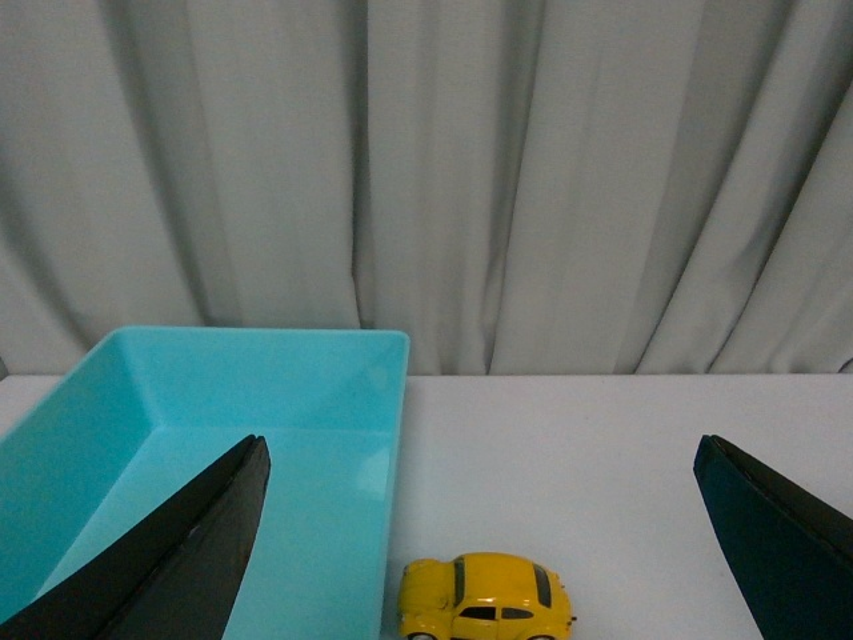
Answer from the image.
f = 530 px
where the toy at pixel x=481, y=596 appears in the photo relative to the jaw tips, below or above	below
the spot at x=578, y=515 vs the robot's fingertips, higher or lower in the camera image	lower
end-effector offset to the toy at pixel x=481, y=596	22 mm to the right, 205 mm down, 101 mm forward
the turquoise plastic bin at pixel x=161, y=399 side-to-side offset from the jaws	238 mm to the left
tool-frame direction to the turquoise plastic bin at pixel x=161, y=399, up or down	down
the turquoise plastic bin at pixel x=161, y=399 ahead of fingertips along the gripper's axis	290 mm
